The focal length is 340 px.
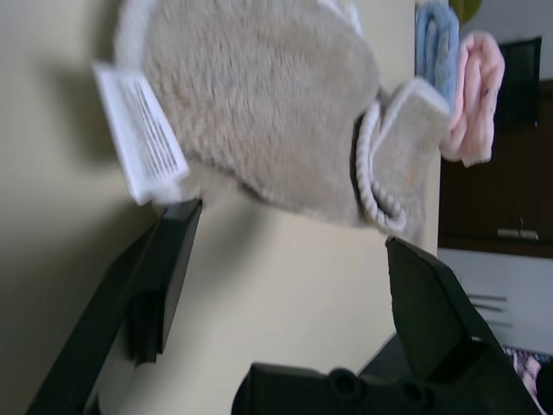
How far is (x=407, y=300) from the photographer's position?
113mm

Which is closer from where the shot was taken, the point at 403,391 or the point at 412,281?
the point at 403,391

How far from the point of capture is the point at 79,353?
0.066 m

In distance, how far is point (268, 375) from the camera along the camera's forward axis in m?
0.065

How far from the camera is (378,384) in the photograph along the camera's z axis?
0.066 m

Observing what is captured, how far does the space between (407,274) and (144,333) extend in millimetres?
85

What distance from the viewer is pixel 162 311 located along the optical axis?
0.086 meters

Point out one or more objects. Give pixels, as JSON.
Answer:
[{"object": "white tag", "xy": [138, 130]}]

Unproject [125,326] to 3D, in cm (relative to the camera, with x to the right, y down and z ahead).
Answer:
(-3.5, 2.7, 7.8)

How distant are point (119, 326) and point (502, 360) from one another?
87mm

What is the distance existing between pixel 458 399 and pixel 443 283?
40 mm

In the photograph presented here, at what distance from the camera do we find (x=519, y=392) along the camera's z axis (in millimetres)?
72

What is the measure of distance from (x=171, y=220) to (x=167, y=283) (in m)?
0.025

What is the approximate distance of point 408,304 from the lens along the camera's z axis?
0.369ft

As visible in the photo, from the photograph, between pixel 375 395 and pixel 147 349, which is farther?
pixel 147 349

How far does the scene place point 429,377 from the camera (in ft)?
0.305

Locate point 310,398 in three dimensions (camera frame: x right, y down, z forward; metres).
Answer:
(0.006, 0.035, 0.062)

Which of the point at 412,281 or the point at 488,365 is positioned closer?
the point at 488,365
